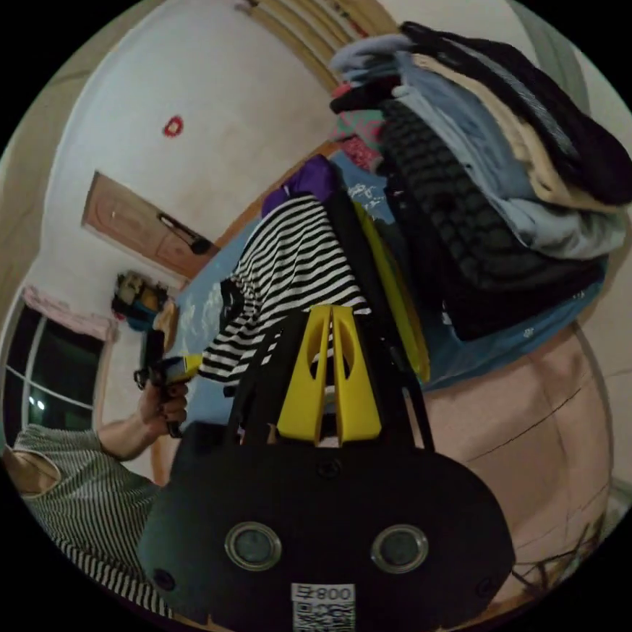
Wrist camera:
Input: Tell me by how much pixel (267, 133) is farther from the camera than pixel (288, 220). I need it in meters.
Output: Approximately 1.66 metres.
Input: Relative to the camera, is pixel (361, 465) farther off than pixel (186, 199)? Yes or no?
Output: no
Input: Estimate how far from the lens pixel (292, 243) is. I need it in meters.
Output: Roughly 0.39 metres.
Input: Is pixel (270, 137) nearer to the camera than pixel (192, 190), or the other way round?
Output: Should be pixel (270, 137).
